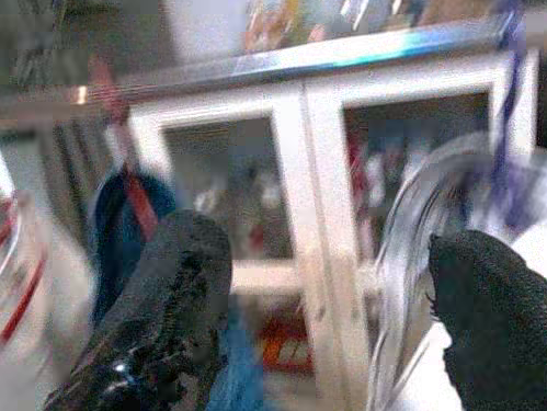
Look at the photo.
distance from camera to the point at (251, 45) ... 97.3 cm.
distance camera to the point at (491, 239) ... 8.6 cm.
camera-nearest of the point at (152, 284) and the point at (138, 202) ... The point at (152, 284).
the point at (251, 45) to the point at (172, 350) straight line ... 98.2 cm.
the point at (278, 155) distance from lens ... 82.8 cm.
